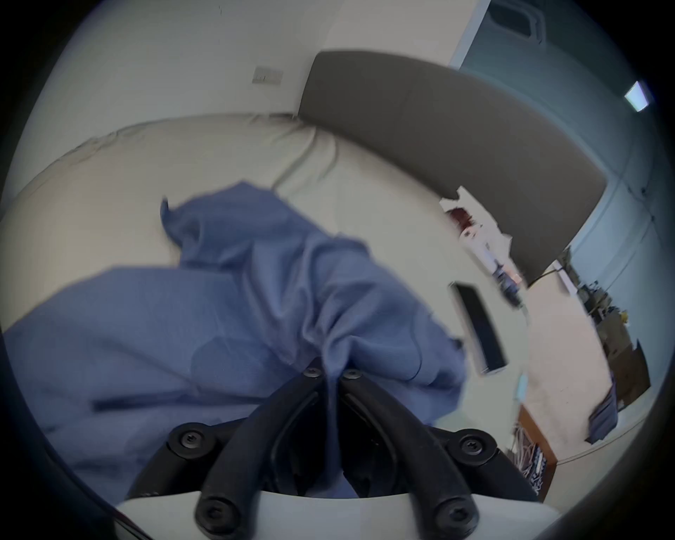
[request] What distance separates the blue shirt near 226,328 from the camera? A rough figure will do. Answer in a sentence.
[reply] The blue shirt near 226,328 appears at a camera distance of 13 centimeters.
